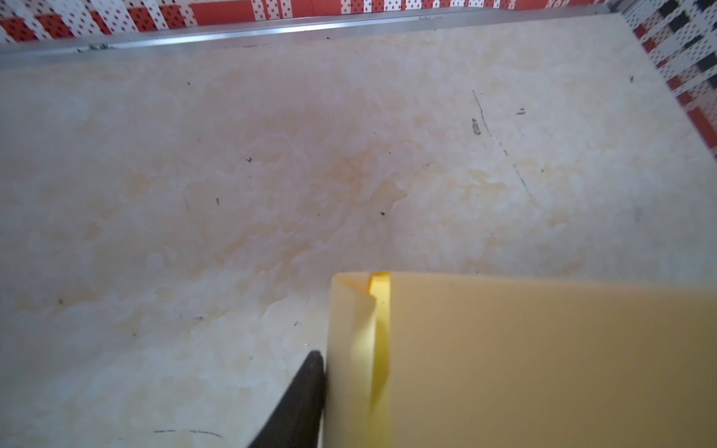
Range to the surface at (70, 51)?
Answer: I'd say 26.1 centimeters.
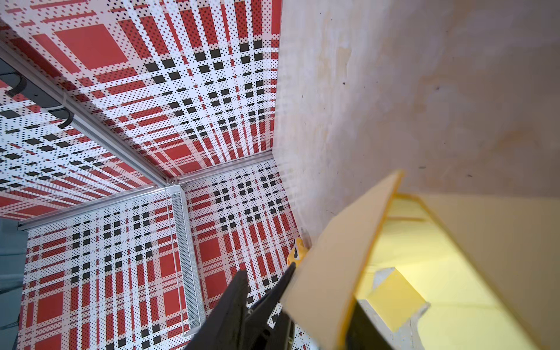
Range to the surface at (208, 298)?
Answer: I'd say 70.4 centimeters.
